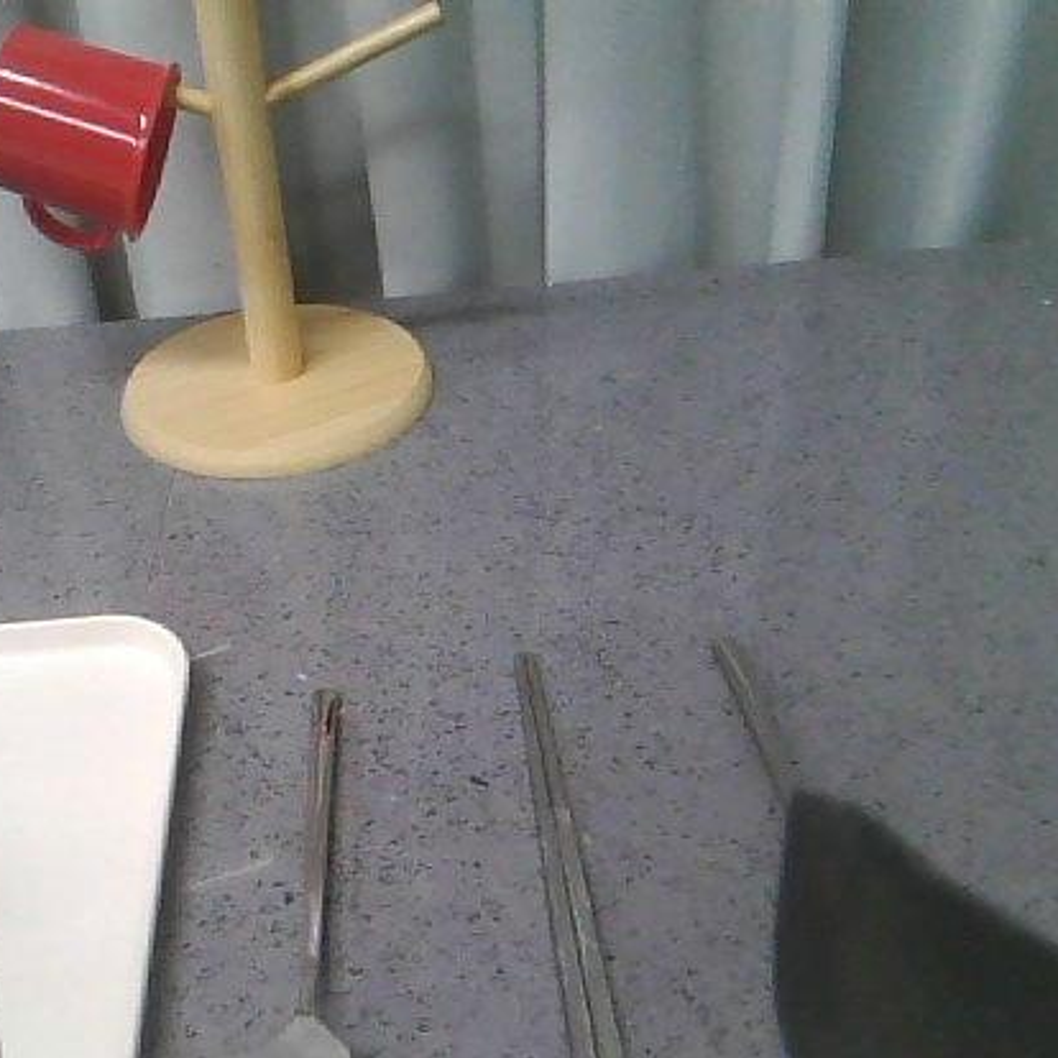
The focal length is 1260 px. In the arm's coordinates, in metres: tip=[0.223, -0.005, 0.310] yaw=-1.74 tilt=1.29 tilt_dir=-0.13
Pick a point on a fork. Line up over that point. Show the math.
Fork: pixel (318, 923)
Spot straight below the gripper: below the image
Gap right in the image ≈ -0.044 m
Gap up in the image ≈ 0.157 m
Image right, in the arm's axes = (cos(yaw), sin(yaw)) = (cos(-1.74), sin(-1.74)) = (-0.168, -0.986)
Image up, in the arm's axes = (-sin(yaw), cos(yaw)) = (0.986, -0.168)
Move = gap right × image right + gap up × image up = -0.044 × (-0.168, -0.986) + 0.157 × (0.986, -0.168) = (0.162, 0.017) m
Goal = tip + move = (0.223, -0.005) + (0.162, 0.017) = (0.385, 0.012) m
Length of the move = √(0.162² + 0.017²) = 0.163 m
Lined up before moving (within 0.02 m)? 0.163 ≥ 0.02, so no
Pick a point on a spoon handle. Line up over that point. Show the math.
Spoon handle: pixel (750, 711)
Spot straight below the gripper: below the image
Gap right in the image ≈ 0.096 m
Gap up in the image ≈ 0.232 m
Image right, in the arm's axes = (cos(yaw), sin(yaw)) = (cos(-1.74), sin(-1.74)) = (-0.168, -0.986)
Image up, in the arm's axes = (-sin(yaw), cos(yaw)) = (0.986, -0.168)
Move = gap right × image right + gap up × image up = 0.096 × (-0.168, -0.986) + 0.232 × (0.986, -0.168) = (0.213, -0.134) m
Goal = tip + move = (0.223, -0.005) + (0.213, -0.134) = (0.436, -0.139) m
Length of the move = √(0.213² + (-0.134)²) = 0.252 m
Lined up before moving (within 0.02 m)? 0.252 ≥ 0.02, so no
